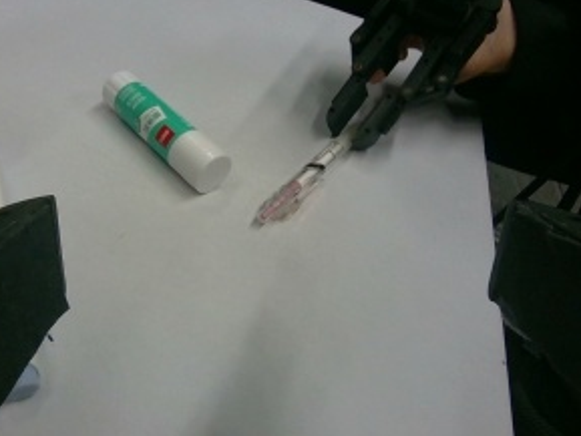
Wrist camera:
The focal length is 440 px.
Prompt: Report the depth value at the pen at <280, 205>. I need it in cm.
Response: ~24.5 centimetres

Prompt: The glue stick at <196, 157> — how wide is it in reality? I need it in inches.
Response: ~0.9 inches

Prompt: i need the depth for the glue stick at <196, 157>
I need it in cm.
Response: ~23.2 centimetres

